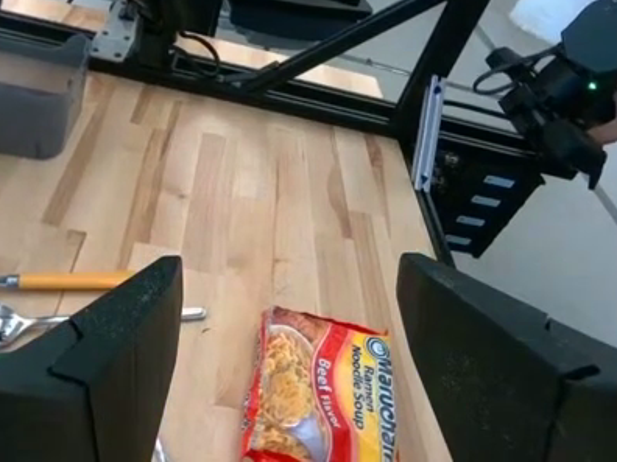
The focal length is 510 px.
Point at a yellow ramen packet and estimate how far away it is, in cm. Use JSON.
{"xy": [320, 405], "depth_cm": 34.6}
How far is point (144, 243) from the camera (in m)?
0.470
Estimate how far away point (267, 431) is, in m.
0.332
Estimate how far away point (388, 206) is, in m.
0.602
